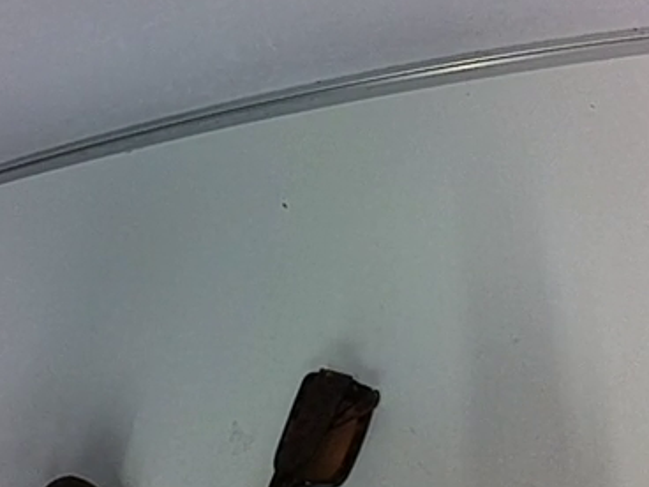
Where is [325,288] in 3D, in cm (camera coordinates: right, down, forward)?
(0.1, 2.8, 37.8)

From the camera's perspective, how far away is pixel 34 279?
0.472m

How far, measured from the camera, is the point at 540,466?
0.274 meters

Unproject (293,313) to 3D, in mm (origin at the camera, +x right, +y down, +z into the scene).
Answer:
(-19, 43, 373)

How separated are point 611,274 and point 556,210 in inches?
2.21

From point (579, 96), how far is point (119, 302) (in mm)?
367

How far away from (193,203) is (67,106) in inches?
9.04

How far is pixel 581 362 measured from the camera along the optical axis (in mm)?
299

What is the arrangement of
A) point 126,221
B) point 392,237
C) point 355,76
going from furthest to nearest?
point 355,76, point 126,221, point 392,237

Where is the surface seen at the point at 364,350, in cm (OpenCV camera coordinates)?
(2.3, 6.1, 34.4)

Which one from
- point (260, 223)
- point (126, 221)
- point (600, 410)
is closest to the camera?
point (600, 410)

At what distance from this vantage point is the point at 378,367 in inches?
13.17

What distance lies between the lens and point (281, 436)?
32.1 centimetres

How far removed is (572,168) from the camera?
373 mm

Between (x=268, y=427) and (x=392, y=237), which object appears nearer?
(x=268, y=427)

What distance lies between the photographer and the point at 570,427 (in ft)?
0.921

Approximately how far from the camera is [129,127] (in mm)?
594

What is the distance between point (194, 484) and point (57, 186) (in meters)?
0.345

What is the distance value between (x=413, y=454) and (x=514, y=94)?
27.0cm

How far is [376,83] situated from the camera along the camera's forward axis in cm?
50.4

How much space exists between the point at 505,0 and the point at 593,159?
0.554 feet

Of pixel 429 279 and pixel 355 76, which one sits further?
pixel 355 76

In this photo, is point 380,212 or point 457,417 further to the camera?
point 380,212
